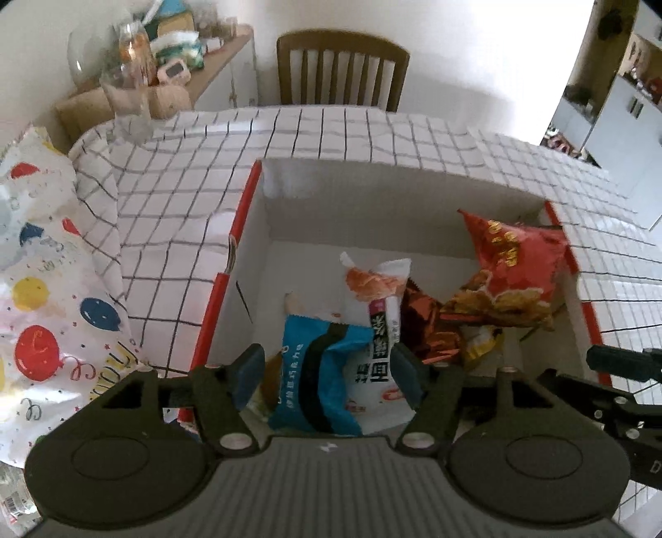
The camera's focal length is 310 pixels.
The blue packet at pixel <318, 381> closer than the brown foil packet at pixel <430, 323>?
yes
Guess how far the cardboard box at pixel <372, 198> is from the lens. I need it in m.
0.268m
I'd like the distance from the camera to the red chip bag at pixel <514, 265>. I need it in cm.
18.8cm
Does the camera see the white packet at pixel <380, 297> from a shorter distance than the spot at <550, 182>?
yes
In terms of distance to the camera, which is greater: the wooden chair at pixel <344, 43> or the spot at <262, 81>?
the spot at <262, 81>
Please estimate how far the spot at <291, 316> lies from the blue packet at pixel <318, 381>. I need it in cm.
6.1cm
